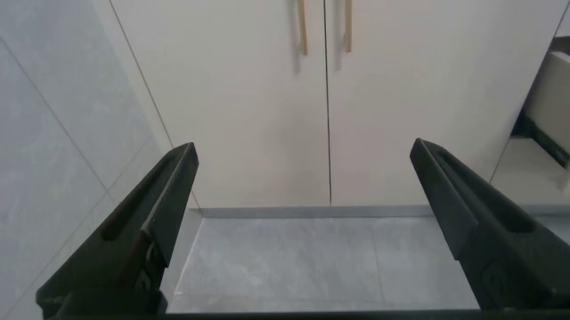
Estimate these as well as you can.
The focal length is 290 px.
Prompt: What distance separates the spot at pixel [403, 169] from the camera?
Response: 764 mm

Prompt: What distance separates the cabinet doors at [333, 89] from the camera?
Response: 633 mm

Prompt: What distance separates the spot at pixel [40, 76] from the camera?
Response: 446 mm

